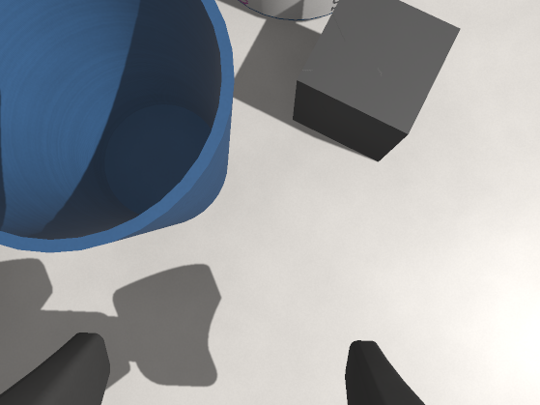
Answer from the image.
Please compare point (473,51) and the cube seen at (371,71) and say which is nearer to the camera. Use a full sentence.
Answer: The nearer to the camera, of point (473,51) and the cube seen at (371,71), is the cube seen at (371,71).
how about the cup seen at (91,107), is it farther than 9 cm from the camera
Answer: yes
